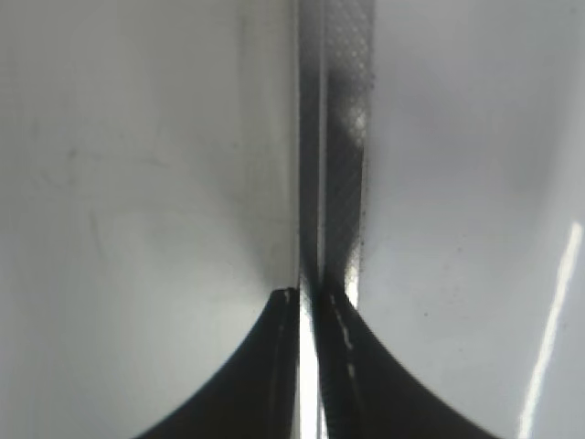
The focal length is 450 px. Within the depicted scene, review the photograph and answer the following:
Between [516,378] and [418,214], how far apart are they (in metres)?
0.067

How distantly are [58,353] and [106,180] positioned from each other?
57 mm

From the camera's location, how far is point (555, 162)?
11.5 cm

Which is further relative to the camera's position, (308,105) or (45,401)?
(45,401)

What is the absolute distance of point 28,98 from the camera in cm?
10.3

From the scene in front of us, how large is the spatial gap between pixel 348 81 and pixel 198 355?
0.088 metres

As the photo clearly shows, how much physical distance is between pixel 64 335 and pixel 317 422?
0.080 metres

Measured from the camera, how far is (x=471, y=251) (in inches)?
4.84

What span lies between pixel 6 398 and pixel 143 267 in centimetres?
6.2

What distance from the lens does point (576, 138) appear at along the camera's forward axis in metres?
0.112

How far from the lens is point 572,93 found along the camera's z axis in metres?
0.108

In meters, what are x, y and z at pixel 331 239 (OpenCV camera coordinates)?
(0.010, 0.009, 0.118)

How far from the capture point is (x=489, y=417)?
14.6cm

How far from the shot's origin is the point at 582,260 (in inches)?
4.93

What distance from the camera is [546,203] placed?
0.391ft

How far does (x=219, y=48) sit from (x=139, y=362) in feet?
0.301

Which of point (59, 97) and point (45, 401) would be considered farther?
point (45, 401)

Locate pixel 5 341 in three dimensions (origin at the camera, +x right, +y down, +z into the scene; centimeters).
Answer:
(-8.1, 3.9, 12.9)

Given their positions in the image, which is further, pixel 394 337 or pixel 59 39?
pixel 394 337

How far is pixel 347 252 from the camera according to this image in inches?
4.71

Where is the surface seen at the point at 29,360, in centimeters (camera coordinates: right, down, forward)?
(-7.6, 4.5, 13.1)
